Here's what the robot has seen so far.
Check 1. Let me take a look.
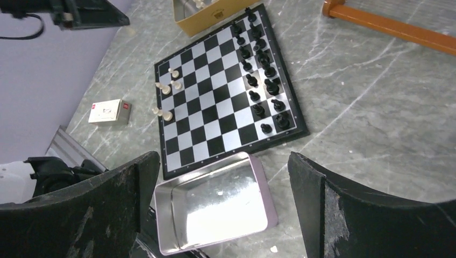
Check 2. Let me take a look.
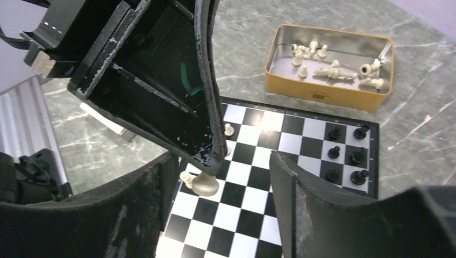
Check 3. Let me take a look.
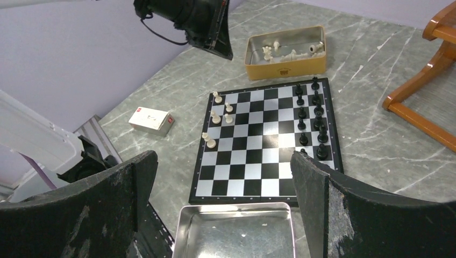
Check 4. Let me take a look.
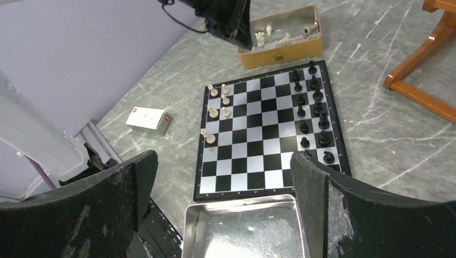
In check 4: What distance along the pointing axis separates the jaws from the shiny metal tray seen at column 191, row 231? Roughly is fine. roughly 44 millimetres
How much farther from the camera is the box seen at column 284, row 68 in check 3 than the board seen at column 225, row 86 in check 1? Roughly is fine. 103 millimetres
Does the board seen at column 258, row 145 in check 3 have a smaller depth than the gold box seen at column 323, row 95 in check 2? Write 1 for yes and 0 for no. 0
